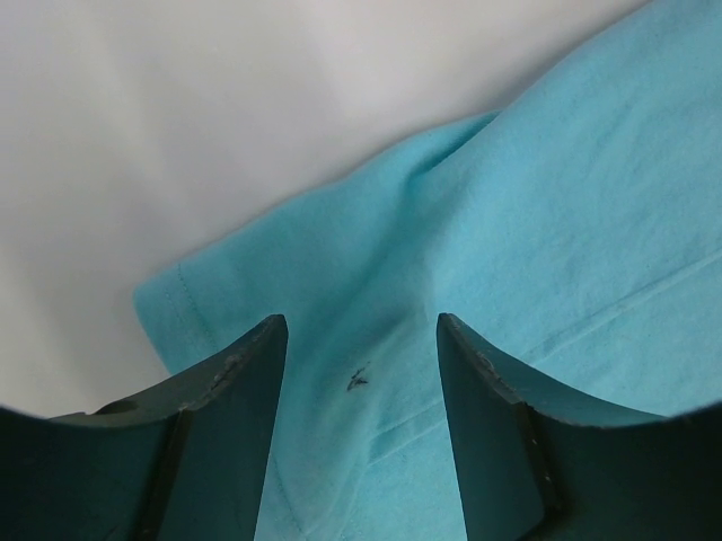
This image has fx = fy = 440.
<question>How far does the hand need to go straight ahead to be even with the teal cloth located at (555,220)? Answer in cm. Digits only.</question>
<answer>3.4</answer>
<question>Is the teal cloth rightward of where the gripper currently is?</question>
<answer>yes</answer>
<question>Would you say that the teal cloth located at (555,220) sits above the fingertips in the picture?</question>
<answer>yes</answer>
